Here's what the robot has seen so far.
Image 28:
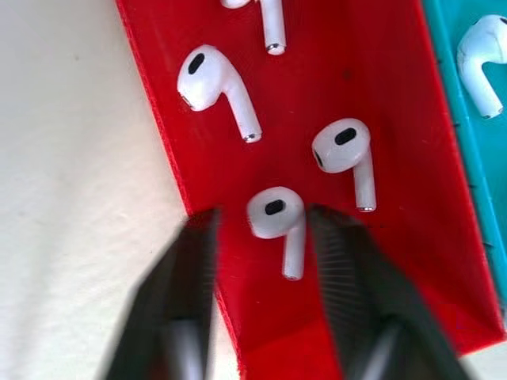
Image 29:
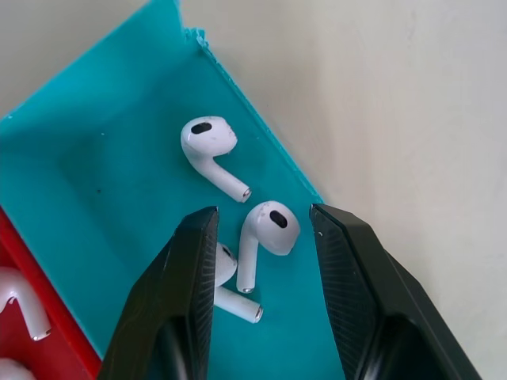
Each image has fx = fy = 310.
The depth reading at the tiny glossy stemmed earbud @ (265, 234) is 0.116 metres.
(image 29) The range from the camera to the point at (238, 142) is 0.133 metres.
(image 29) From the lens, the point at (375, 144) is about 0.133 metres away.
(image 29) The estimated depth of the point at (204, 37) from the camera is 0.133 metres.
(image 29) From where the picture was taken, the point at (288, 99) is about 0.135 metres away.
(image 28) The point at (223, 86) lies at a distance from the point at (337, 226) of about 0.064 metres.
